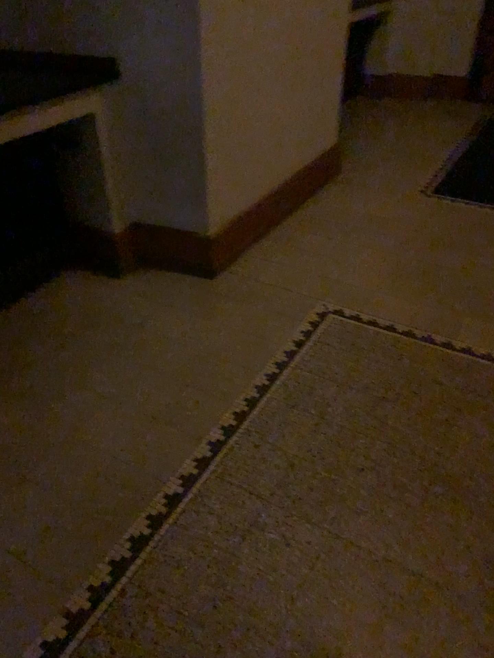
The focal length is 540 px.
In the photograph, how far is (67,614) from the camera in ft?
4.44

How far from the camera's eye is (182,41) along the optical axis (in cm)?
215

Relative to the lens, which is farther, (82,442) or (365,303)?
(365,303)

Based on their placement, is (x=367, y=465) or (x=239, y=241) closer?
(x=367, y=465)

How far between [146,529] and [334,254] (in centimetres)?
181

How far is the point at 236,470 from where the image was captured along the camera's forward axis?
1736mm

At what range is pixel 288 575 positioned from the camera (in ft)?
4.76

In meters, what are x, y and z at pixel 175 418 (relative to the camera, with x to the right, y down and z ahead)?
(-0.25, 0.34, 1.91)

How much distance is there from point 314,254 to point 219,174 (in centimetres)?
68

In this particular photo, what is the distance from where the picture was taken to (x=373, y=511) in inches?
63.6

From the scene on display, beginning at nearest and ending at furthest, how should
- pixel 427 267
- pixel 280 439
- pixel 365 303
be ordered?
pixel 280 439 < pixel 365 303 < pixel 427 267

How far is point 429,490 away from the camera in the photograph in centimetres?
168

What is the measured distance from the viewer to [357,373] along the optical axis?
212 cm

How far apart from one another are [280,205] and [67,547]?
2244 millimetres

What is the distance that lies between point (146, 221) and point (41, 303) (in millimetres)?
639

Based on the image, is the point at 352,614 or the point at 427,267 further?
the point at 427,267

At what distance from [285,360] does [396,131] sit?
3327 millimetres

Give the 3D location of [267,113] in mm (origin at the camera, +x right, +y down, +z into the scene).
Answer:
(111, -1073, 2791)

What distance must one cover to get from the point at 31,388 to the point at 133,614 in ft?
3.24

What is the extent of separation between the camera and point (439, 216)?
3287 millimetres

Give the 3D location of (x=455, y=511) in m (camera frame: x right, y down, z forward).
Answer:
(0.62, 0.57, 1.62)

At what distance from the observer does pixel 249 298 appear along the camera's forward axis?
2.55 metres

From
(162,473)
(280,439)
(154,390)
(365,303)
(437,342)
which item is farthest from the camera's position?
(365,303)
